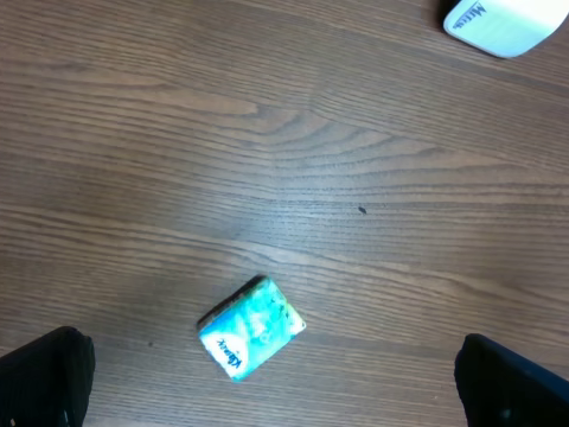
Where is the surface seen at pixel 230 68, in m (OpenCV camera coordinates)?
(-0.048, -0.128, 0.339)

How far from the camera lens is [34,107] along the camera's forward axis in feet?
1.00

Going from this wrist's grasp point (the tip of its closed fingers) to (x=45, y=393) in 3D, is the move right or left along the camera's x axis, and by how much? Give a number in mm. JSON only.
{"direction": "left", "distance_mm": 46}

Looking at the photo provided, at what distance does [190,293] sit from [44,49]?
0.24 metres

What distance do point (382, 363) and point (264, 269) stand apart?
142 millimetres

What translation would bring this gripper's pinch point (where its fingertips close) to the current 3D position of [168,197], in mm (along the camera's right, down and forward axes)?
(-94, -48, 230)

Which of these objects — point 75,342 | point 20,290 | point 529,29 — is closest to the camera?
point 75,342

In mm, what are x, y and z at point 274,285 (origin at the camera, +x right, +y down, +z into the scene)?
(-9, 59, 315)

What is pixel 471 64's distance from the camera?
0.39 metres

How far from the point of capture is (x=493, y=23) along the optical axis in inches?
13.82

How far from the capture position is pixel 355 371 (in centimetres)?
35.4

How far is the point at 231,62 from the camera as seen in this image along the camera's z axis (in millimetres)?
339

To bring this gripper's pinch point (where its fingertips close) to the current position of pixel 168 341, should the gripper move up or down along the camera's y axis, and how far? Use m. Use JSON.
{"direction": "down", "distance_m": 0.074}

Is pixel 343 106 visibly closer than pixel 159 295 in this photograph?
No

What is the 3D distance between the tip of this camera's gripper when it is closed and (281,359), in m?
0.26

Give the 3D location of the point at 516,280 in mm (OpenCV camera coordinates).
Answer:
(232, 67, 392)

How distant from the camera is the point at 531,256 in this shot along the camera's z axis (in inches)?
15.59

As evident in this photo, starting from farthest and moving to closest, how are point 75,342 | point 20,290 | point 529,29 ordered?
point 529,29 > point 20,290 > point 75,342

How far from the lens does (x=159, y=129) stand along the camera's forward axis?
12.78 inches

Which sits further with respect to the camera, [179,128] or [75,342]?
[179,128]

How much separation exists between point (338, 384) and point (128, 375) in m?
0.18

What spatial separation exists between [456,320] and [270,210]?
211mm

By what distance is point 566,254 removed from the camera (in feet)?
1.33

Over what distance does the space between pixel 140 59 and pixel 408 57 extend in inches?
9.78

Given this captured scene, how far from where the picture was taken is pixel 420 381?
1.205 feet

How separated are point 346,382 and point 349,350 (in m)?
0.03
